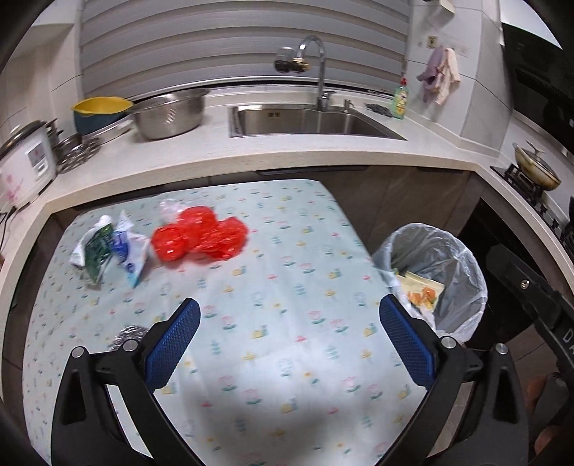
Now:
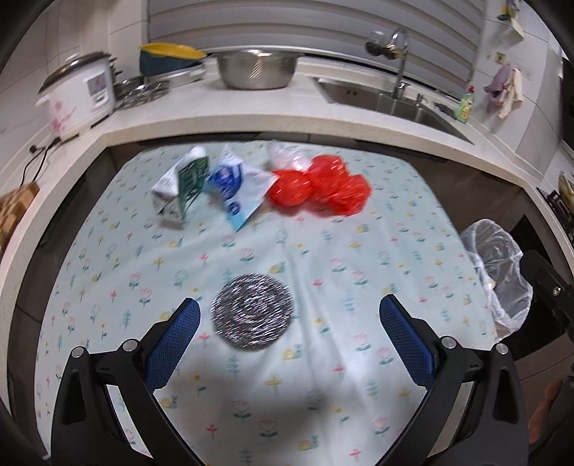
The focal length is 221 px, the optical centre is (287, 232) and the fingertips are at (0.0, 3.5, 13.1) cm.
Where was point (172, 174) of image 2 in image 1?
[79, 248]
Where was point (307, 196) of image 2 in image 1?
[180, 249]
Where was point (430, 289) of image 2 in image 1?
[314, 325]
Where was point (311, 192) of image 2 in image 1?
[183, 246]
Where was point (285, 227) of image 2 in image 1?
[169, 280]
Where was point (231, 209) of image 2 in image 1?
[128, 269]
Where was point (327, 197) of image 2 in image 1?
[194, 249]
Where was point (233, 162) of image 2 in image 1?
[123, 229]
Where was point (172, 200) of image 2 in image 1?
[83, 269]
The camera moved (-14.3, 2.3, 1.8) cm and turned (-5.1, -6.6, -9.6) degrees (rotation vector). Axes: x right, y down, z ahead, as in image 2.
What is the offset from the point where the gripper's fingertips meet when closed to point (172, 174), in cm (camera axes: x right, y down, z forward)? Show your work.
In image 1: (79, 248)
Lens distortion: too large to triangulate
Depth ≈ 23.4 cm
Right of the camera ≈ -13.9 cm
Down from the camera ≈ -7.0 cm
Offset = (right, down, depth) - fingertips = (-13.9, -7.0, 23.4) - (0.0, 3.5, 13.1) = (-13.9, -10.5, 10.3) cm
If I closed now, would that point be between the fingertips? no
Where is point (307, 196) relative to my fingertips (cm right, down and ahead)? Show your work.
In image 1: (180, 249)
Lens distortion: too large to triangulate
Depth ≈ 28.2 cm
Right of the camera = (x - centre x) * depth / focal length = (307 - 287) * 28.2 / 221 = 2.6 cm
Down from the camera = (y - centre y) * depth / focal length = (196 - 232) * 28.2 / 221 = -4.6 cm
Offset = (right, down, depth) - fingertips = (2.6, -4.6, 28.2) - (0.0, 3.5, 13.1) = (2.6, -8.1, 15.1) cm
If I closed now, would that point be between the fingertips? no
